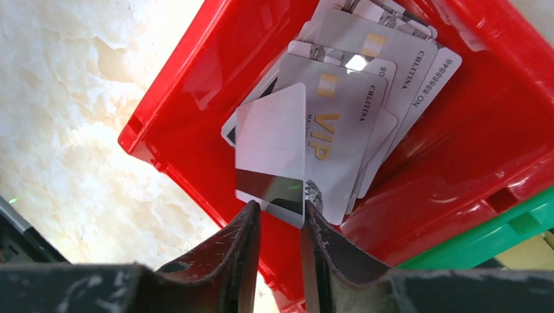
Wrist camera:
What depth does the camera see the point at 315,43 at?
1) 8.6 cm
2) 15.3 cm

2

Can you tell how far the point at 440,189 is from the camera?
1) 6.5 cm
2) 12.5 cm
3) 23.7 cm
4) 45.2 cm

2

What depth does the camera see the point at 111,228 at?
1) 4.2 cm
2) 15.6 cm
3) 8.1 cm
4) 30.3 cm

4

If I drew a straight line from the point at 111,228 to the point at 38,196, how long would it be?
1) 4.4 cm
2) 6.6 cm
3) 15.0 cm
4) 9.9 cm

4

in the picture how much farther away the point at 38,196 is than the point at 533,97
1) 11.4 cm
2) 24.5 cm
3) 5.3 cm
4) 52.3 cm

2

